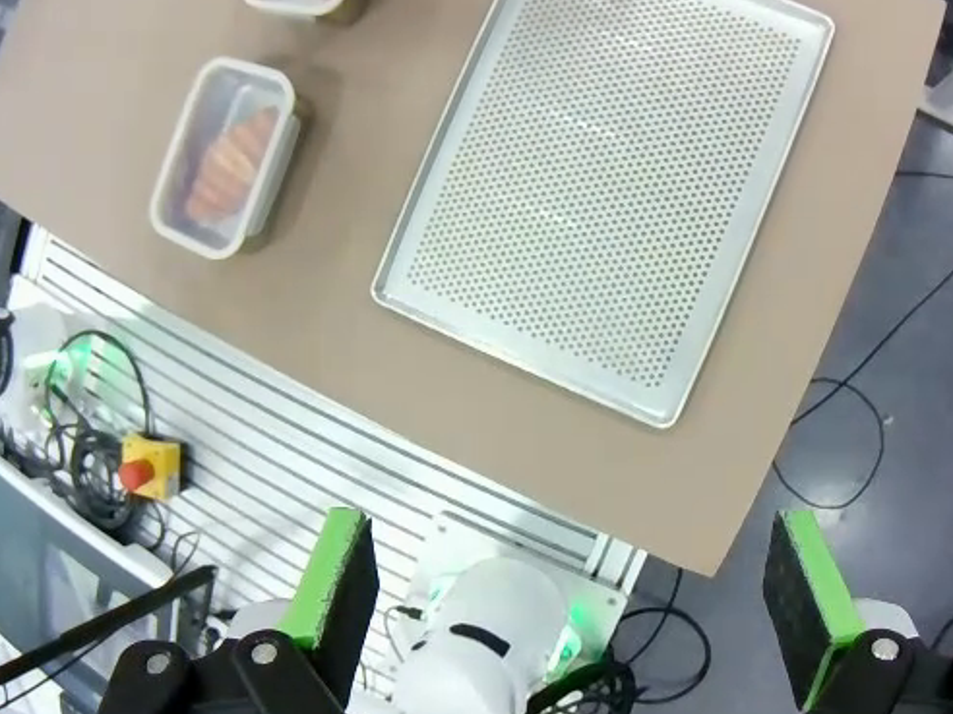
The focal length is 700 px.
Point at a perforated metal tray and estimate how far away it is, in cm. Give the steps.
Location: (582, 213)
Endpoints: (451, 99), (756, 228)
Size in the image = √((756 - 451)² + (228 - 99)²) = 331 px
True size ≈ 30.8 cm
Distance from the camera = focal length · true size / size in the image = 700 · 30.8 / 331 = 65.1 cm
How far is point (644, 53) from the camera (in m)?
0.611
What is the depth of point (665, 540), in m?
0.618
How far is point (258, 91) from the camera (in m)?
0.664
